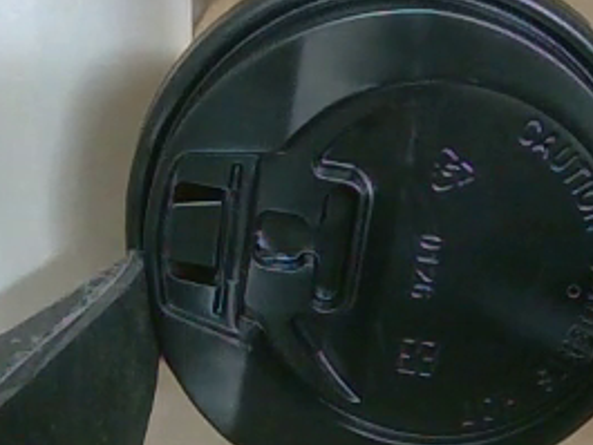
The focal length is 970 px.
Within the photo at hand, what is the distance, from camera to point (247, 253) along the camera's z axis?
0.145m

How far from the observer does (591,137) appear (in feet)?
0.445

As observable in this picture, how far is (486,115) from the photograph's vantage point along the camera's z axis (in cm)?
13.7

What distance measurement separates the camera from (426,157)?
0.140 m

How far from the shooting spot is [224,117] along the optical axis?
0.142m

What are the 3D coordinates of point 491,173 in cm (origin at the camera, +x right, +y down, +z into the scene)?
(2.9, -0.7, 13.9)

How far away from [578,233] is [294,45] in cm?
4.9

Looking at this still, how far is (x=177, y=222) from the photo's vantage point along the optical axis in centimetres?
14.6

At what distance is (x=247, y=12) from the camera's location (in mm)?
140

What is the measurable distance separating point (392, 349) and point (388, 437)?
14mm

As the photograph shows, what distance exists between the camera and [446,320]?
0.145m

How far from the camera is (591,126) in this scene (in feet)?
0.444

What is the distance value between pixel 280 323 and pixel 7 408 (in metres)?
0.057

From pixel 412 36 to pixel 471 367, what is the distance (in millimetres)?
50

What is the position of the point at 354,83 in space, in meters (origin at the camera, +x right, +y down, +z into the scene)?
(0.009, -0.020, 0.138)

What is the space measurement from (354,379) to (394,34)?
5.2cm

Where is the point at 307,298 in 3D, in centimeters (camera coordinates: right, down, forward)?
(0.2, 1.1, 14.6)

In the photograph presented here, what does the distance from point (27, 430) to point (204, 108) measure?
2.25 inches
